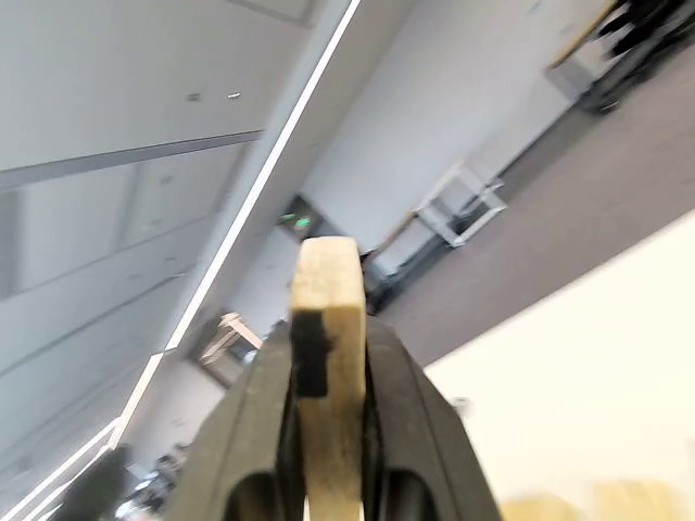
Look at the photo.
| leg position in the image | column 327, row 282 |
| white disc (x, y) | Not in this picture |
